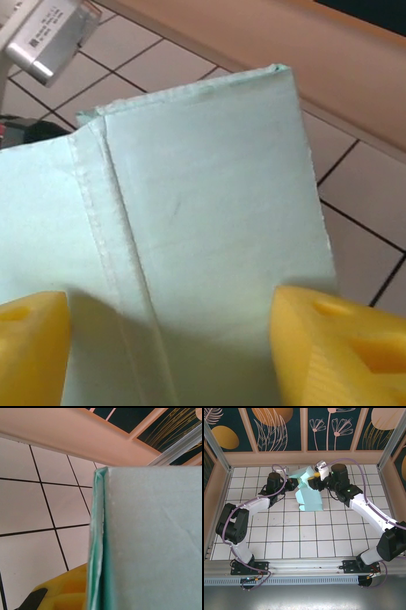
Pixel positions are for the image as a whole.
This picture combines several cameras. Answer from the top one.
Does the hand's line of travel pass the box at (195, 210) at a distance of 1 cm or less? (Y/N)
N

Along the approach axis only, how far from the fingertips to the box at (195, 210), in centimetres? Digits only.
0.6

